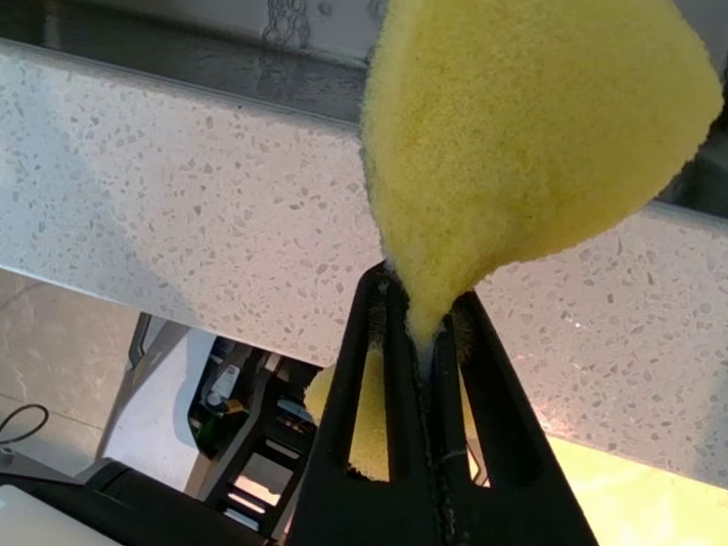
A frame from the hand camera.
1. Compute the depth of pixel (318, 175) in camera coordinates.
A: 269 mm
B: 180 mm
A
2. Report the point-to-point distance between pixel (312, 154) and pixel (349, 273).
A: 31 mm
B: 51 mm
B
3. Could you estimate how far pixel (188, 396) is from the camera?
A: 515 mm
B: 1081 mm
B
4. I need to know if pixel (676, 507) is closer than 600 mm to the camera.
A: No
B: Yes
A
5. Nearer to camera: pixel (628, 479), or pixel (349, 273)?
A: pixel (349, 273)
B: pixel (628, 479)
A
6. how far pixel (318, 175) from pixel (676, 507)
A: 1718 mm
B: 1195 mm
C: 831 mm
B
